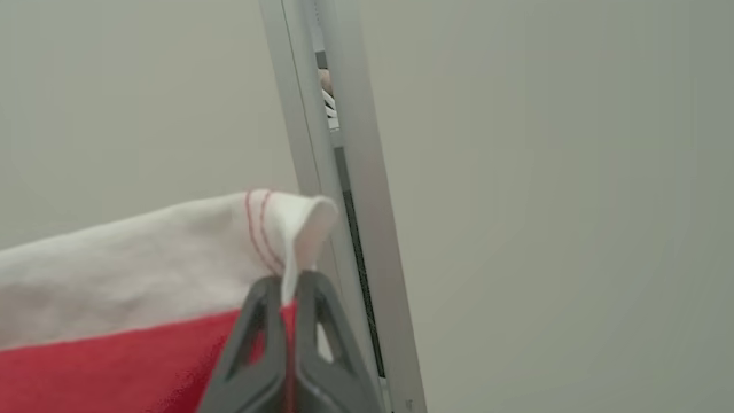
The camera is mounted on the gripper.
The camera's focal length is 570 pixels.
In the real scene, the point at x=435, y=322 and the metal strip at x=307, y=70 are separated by twenty-five centimetres, point to point.
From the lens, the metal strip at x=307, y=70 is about forty-nine centimetres away.
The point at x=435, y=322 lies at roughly fifty-two centimetres from the camera.
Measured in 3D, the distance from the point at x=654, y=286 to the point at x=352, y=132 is twenty-seven centimetres.
